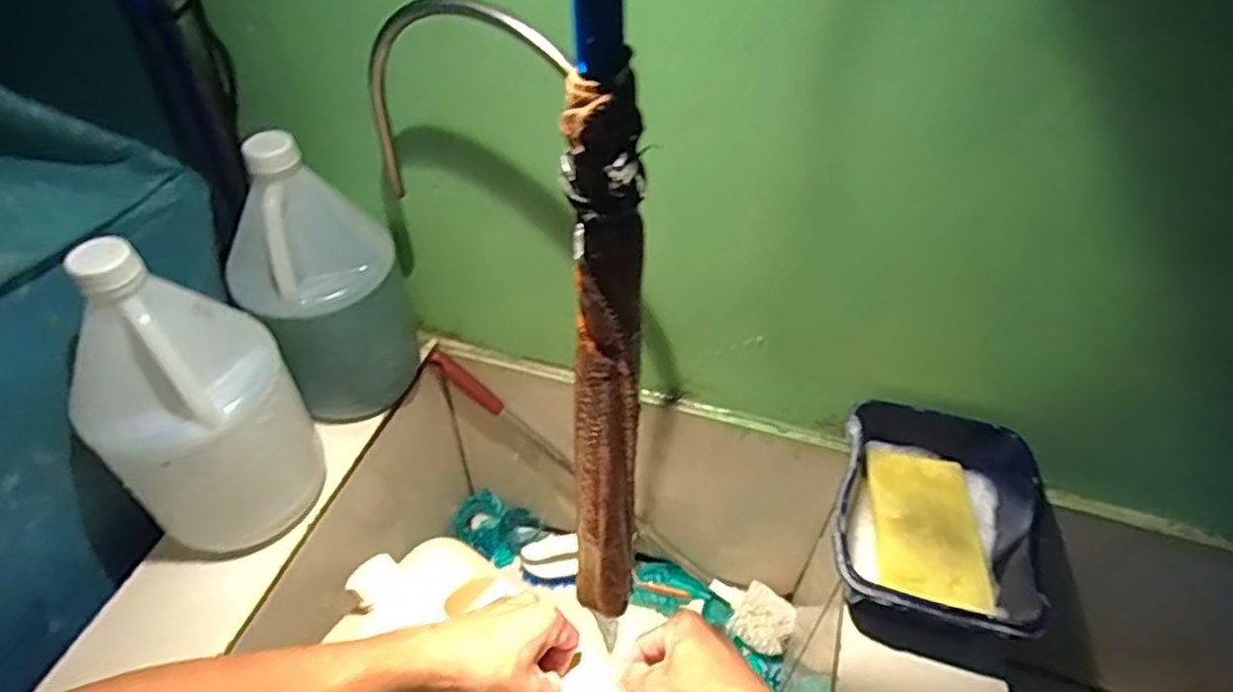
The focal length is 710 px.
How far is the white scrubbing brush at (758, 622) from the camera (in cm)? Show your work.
Edges: (710, 582), (788, 639)
Real size parallel to the image plane ~ 12.7 cm
Size in the image = sqrt((788 - 710)**2 + (639 - 582)**2) = 97 px
Distance from the camera = focal length * real size / size in the image = 710 * 12.7 / 97 = 93.0 cm
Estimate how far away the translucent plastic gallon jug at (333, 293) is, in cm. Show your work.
Edges: (241, 144), (407, 389)
Real size parallel to the image plane ~ 28.3 cm
Size in the image = sqrt((407 - 241)**2 + (389 - 144)**2) = 296 px
Distance from the camera = focal length * real size / size in the image = 710 * 28.3 / 296 = 67.9 cm
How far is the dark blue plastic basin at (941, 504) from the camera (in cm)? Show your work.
Edges: (943, 412), (943, 623)
Real size parallel to the image plane ~ 18.8 cm
Size in the image = 623 - 412 = 211 px
Distance from the camera = focal length * real size / size in the image = 710 * 18.8 / 211 = 63.3 cm
